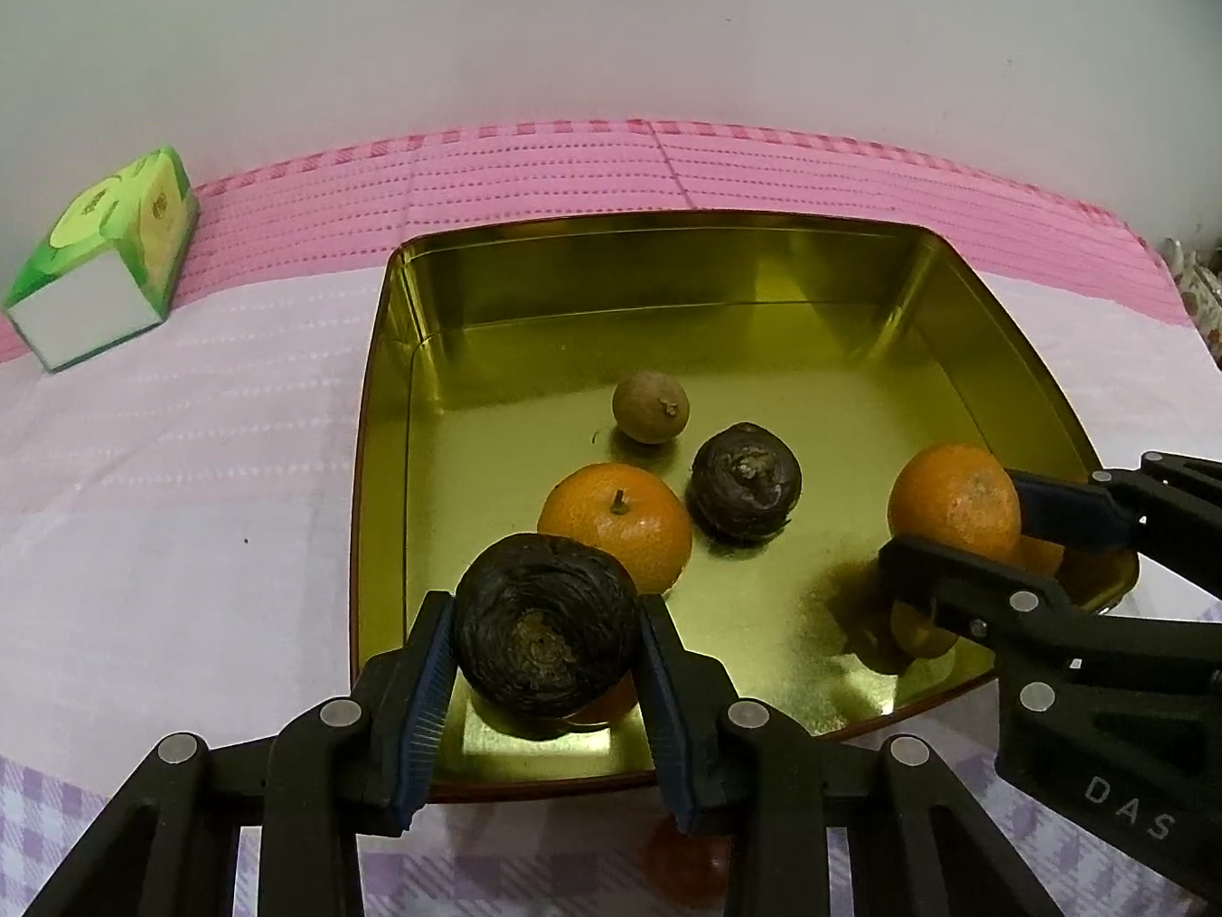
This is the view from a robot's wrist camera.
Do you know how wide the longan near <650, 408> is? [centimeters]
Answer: 2.5 centimeters
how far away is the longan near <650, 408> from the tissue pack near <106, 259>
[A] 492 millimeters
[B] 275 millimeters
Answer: B
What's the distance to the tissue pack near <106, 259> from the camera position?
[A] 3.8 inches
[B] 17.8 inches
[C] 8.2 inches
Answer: C
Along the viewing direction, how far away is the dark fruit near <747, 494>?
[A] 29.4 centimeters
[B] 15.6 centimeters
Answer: B
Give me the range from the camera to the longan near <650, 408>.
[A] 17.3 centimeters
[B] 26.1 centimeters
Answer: A
